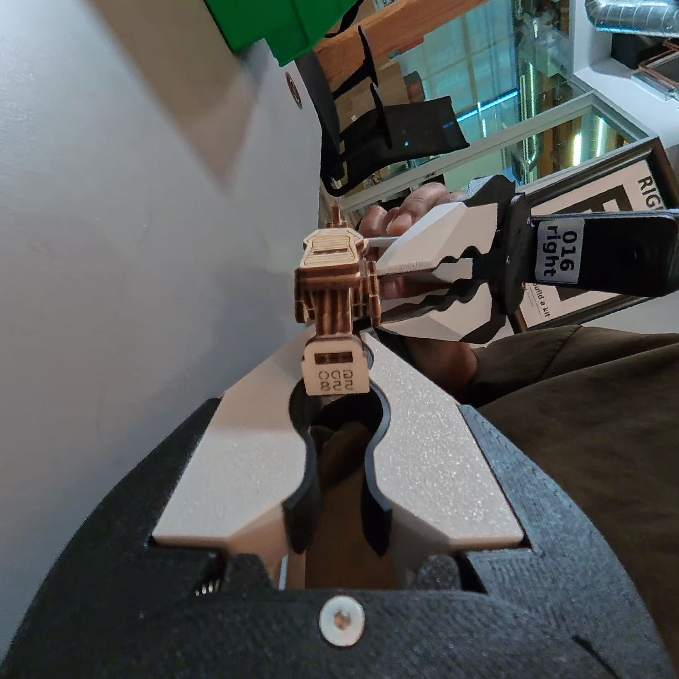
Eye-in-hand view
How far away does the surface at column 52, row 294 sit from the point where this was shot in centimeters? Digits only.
9.7
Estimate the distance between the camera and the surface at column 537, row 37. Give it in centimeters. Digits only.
450.5
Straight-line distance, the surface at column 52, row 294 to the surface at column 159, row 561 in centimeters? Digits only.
7.4
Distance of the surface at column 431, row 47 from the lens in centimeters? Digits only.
508.1
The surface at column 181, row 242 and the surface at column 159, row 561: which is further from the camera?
surface at column 181, row 242
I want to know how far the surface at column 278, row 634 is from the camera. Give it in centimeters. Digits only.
4.6
